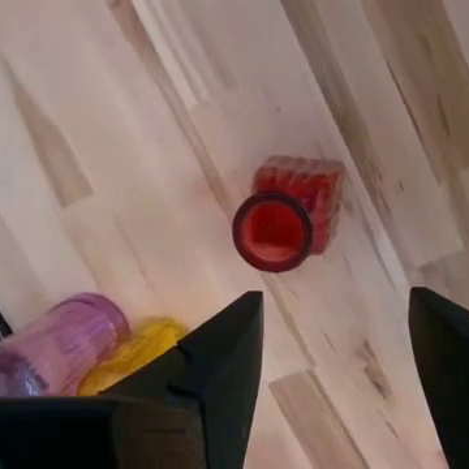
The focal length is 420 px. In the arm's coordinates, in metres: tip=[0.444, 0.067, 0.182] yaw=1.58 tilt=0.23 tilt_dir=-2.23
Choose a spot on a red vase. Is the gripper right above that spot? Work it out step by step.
Red vase: at (287, 215)
Where the gripper would land: (364, 205)
Gap right in the image ≈ -0.030 m
Gap up in the image ≈ 0.010 m, after correcting for the viewing angle (in raw pixels, the point is below the landing spot)
Image right, in the arm's axes = (cos(yaw), sin(yaw)) = (cos(1.58), sin(1.58)) = (-0.009, 1.000)
Image up, in the arm's axes = (-sin(yaw), cos(yaw)) = (-1.000, -0.009)
Move = gap right × image right + gap up × image up = -0.030 × (-0.009, 1.000) + 0.010 × (-1.000, -0.009) = (-0.010, -0.030) m
Target = tip + move = (0.444, 0.067) + (-0.010, -0.030) = (0.434, 0.037) m
Distance to move = √((-0.010)² + (-0.030)²) = 0.032 m
Lined up (within 0.02 m)? 0.032 ≥ 0.02, so no
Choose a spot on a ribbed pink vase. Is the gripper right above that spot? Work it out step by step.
Ribbed pink vase: at (42, 360)
Where the gripper would land: (364, 205)
Gap right in the image ≈ -0.194 m
Gap up in the image ≈ -0.092 m
Image right, in the arm's axes = (cos(yaw), sin(yaw)) = (cos(1.58), sin(1.58)) = (-0.009, 1.000)
Image up, in the arm's axes = (-sin(yaw), cos(yaw)) = (-1.000, -0.009)
Move = gap right × image right + gap up × image up = -0.194 × (-0.009, 1.000) + (-0.092) × (-1.000, -0.009) = (0.094, -0.193) m
Target = tip + move = (0.444, 0.067) + (0.094, -0.193) = (0.538, -0.126) m
Distance to move = √(0.094² + (-0.193)²) = 0.215 m
Lined up (within 0.02 m)? 0.215 ≥ 0.02, so no
